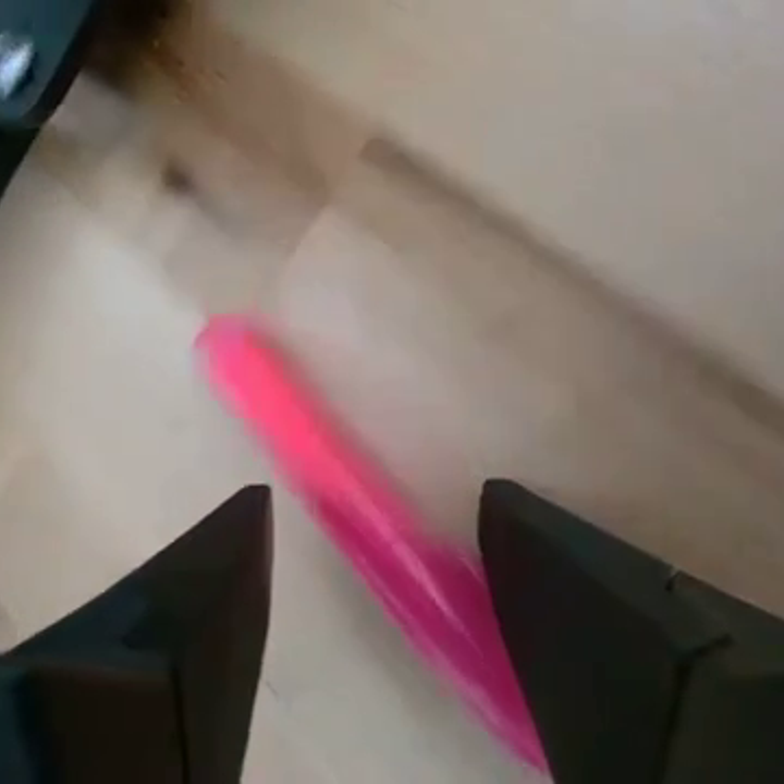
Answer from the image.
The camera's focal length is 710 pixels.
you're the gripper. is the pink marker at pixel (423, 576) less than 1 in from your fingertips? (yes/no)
Yes
